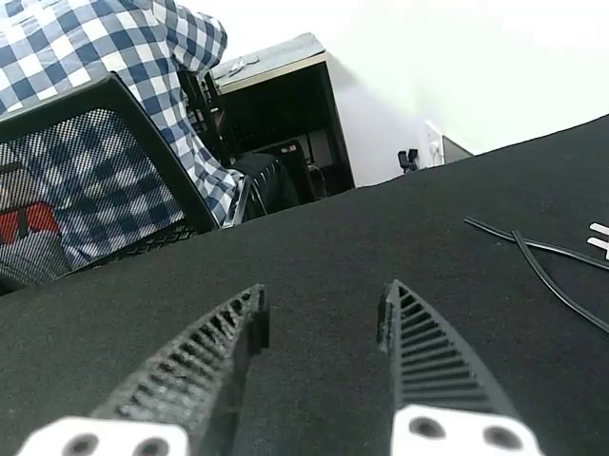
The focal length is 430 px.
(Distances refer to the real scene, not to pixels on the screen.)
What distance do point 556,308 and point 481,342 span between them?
5.0 centimetres

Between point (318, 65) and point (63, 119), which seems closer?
point (63, 119)

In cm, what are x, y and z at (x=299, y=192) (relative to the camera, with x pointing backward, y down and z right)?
(-100.5, -6.9, 0.1)

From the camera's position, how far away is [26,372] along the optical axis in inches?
13.87

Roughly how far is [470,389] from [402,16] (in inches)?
45.39

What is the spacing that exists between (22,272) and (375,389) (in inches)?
23.64

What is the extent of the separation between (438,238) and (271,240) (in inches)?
5.73

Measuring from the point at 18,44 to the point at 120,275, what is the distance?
377 millimetres

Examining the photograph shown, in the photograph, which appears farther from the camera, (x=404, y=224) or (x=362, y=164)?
(x=362, y=164)

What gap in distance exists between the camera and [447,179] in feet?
1.285

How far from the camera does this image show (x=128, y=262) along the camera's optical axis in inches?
17.49

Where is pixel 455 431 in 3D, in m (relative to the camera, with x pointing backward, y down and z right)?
(-0.075, 0.036, 0.027)

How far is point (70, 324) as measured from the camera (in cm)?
38.8

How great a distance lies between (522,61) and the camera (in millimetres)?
657

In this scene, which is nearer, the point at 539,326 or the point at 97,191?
the point at 539,326

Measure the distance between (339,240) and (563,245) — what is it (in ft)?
0.526

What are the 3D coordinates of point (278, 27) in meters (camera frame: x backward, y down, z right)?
(-1.207, -0.543, -0.057)

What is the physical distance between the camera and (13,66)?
57.2 cm

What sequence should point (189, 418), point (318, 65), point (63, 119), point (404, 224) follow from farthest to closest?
point (318, 65), point (63, 119), point (404, 224), point (189, 418)

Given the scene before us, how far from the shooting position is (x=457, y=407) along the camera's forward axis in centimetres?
8.4

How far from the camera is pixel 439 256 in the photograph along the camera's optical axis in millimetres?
316

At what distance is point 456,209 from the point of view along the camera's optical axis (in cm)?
35.3

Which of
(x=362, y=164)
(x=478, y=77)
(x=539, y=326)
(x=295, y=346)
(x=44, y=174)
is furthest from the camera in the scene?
(x=362, y=164)
